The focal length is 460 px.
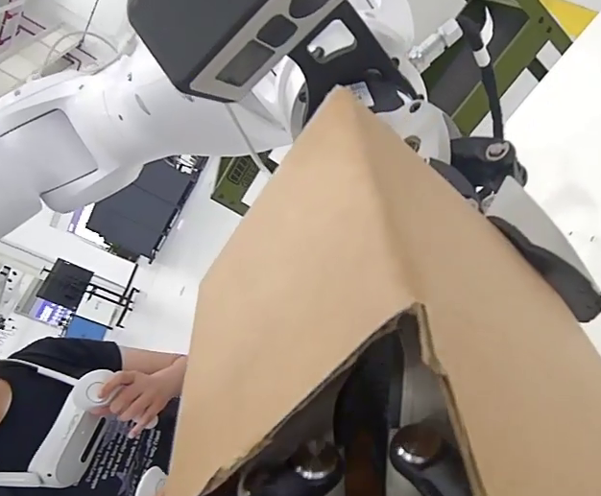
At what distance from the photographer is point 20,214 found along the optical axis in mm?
427

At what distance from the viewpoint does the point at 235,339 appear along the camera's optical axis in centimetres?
10.5

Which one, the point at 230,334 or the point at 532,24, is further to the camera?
the point at 532,24

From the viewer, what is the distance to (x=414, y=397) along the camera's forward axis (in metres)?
0.088

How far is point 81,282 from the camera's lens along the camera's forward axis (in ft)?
13.222

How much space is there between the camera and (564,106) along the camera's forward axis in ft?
1.435

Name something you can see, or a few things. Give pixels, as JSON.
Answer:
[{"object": "carton", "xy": [553, 456]}]

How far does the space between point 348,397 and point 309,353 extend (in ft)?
0.089

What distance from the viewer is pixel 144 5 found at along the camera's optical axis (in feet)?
0.481

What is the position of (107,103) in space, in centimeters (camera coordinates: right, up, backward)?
(-13.9, 10.4, -37.9)

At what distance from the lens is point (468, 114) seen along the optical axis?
88.3 cm

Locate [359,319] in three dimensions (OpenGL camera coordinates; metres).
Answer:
(0.009, -0.011, -0.070)

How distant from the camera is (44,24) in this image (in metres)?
5.520

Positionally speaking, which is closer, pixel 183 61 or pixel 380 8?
pixel 183 61

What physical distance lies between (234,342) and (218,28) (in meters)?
0.089

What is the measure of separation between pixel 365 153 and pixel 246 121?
25.8cm

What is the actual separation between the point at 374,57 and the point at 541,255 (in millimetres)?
134

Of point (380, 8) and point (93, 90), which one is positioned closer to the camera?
point (380, 8)
